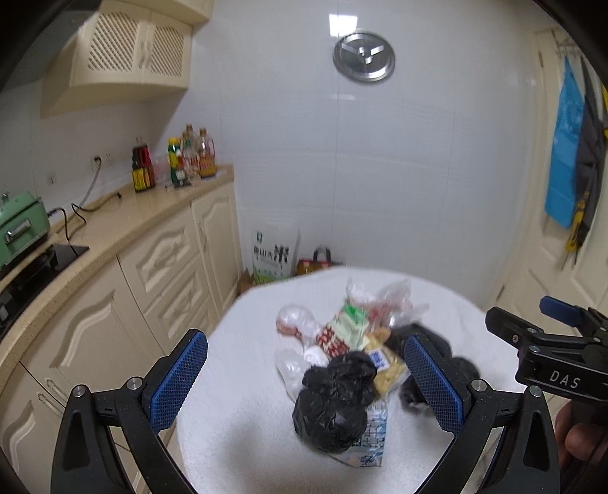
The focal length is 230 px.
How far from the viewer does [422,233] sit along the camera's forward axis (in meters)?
0.952

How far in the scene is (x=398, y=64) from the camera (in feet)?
2.133

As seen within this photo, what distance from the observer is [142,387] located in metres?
0.063

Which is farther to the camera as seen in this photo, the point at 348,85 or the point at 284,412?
the point at 348,85

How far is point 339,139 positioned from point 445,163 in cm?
45.6

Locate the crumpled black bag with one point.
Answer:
[334,403]

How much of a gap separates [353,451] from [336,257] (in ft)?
3.302

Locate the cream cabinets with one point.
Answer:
(160, 262)

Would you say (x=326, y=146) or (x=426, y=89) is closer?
(x=426, y=89)

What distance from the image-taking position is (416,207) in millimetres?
914

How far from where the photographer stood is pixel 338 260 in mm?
1185

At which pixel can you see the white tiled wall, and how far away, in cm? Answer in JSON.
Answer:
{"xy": [380, 171], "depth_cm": 90.9}

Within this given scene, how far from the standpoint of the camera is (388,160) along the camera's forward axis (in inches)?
34.40

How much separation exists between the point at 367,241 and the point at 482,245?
56.1 cm

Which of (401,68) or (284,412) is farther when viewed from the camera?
(401,68)

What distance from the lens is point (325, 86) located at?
0.807m

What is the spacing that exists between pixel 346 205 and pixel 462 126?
63.4 cm

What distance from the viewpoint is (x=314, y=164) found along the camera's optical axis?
1003 mm

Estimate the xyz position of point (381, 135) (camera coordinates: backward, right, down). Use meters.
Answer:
(-0.833, 0.323, -0.494)

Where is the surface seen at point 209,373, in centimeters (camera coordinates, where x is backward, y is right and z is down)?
(-31.7, -14.4, 18.0)
